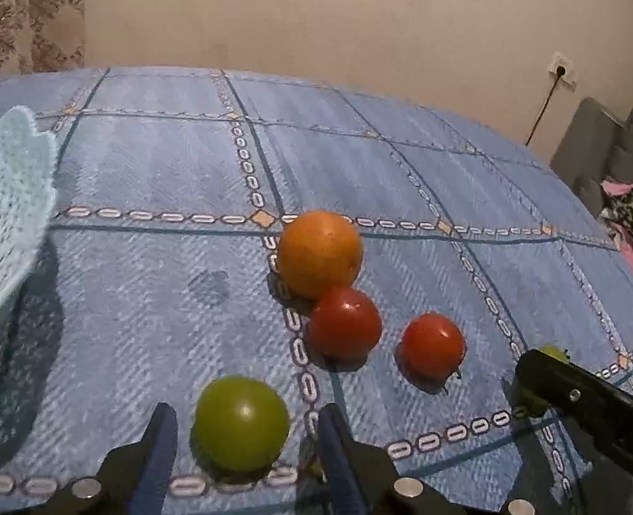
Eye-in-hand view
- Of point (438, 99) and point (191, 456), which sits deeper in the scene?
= point (438, 99)
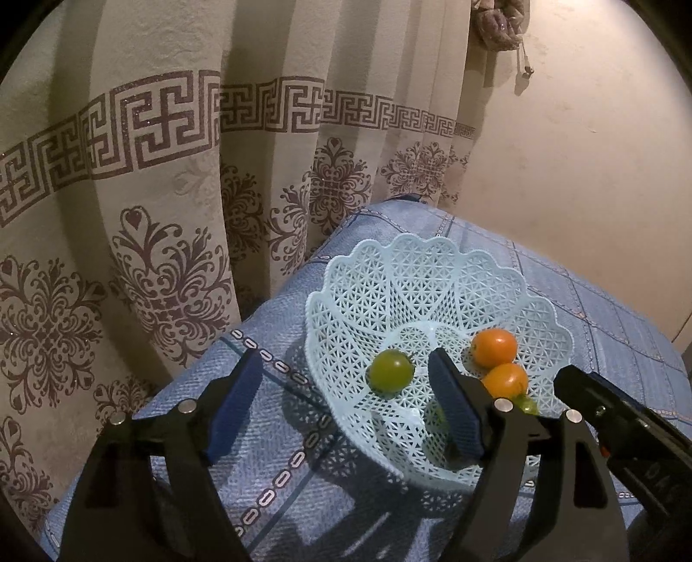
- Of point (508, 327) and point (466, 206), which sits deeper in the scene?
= point (466, 206)
